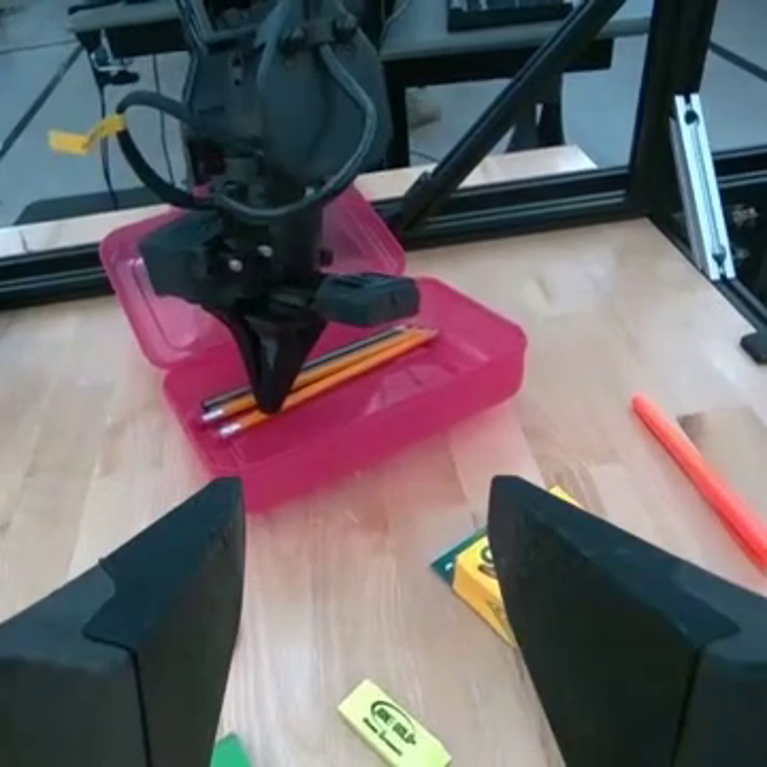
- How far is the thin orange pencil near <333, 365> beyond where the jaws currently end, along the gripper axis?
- 14.5in
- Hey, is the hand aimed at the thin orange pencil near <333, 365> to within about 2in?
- no
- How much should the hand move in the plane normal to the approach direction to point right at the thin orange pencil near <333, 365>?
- right 0.2in; down 3.7in
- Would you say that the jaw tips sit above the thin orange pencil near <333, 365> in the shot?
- no
